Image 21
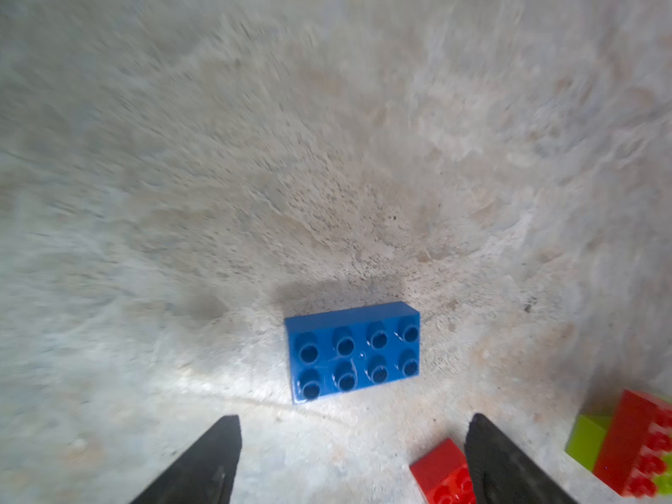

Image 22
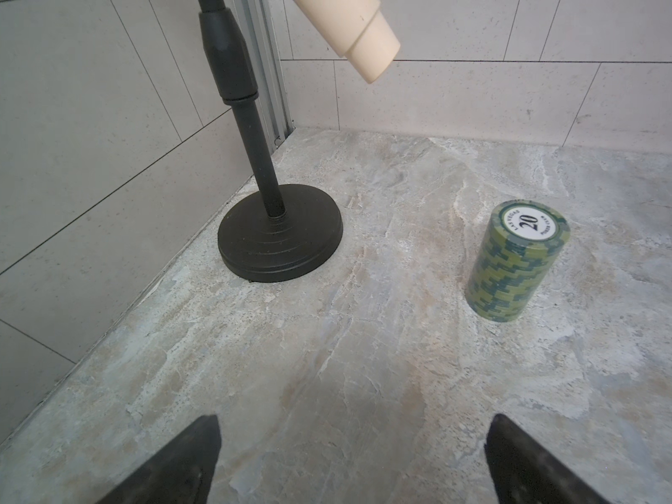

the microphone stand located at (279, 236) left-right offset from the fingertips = left by 6.3 cm
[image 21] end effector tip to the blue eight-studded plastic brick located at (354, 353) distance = 2.9 cm
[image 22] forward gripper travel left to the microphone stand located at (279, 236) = 16.3 cm
